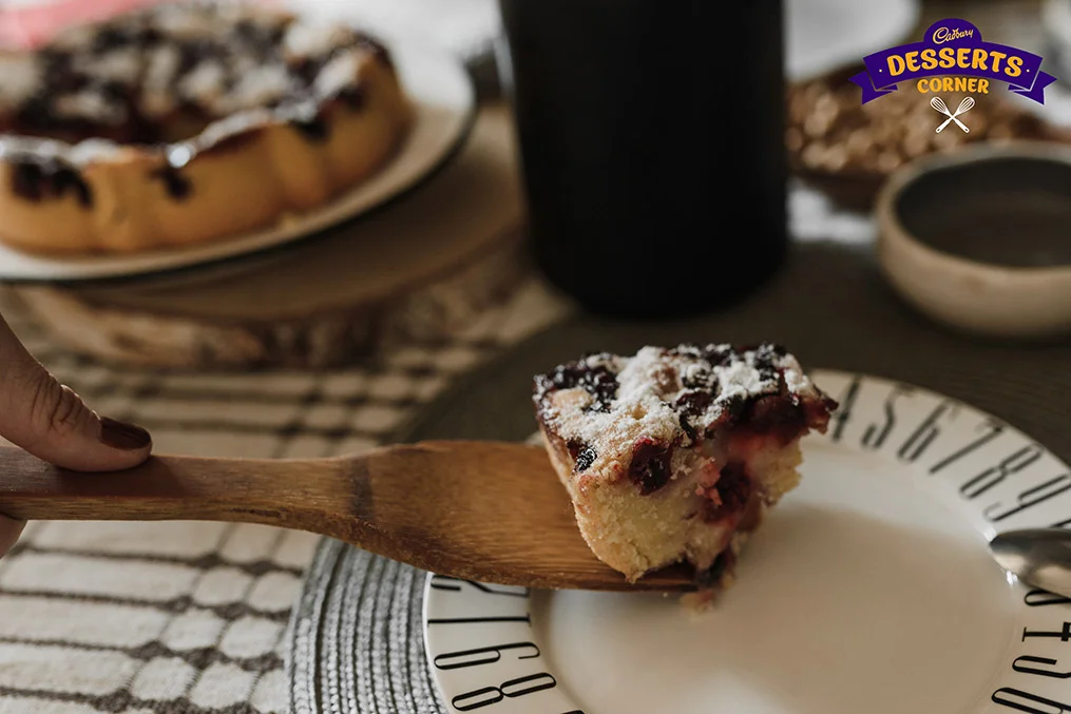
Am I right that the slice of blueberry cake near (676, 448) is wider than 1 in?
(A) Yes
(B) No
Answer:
(A) Yes
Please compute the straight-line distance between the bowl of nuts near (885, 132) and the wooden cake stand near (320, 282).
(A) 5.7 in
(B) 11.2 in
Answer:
(B) 11.2 in
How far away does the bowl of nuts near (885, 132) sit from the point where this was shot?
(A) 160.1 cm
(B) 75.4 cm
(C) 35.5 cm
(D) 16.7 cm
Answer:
(B) 75.4 cm
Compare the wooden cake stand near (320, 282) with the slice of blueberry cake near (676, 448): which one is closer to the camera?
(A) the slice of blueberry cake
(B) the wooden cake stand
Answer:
(A) the slice of blueberry cake
